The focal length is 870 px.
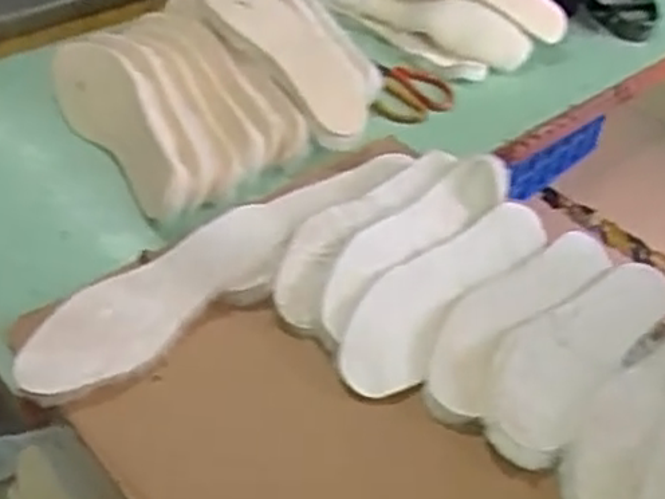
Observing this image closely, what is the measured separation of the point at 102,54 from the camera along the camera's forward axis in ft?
3.330

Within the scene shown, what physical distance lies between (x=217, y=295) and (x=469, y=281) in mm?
241

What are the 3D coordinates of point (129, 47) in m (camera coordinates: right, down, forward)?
(-0.237, -0.235, 1.023)

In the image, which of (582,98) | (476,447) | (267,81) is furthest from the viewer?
(582,98)

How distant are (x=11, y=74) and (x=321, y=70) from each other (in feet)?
1.262

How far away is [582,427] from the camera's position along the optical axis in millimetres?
718

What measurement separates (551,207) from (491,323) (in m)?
1.355

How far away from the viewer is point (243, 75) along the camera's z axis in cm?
101.4

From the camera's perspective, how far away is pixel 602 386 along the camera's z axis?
0.749 m

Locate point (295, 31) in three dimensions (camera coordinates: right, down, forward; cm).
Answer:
(-4.4, -26.2, 104.6)

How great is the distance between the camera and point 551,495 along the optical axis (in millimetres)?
691

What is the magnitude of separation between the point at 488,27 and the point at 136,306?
66.5 centimetres

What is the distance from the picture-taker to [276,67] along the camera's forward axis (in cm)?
101.6

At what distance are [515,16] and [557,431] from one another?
0.657m

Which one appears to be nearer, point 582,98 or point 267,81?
point 267,81

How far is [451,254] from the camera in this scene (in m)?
0.860

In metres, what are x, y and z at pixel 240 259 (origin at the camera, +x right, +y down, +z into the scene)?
(-0.086, 0.009, 0.822)

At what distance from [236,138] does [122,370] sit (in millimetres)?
321

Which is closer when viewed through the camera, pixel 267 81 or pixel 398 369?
pixel 398 369

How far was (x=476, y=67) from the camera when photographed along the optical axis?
1125mm

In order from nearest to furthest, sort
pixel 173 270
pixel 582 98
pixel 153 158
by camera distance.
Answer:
1. pixel 173 270
2. pixel 153 158
3. pixel 582 98

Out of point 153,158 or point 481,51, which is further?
point 481,51

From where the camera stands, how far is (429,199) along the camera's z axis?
2.937ft
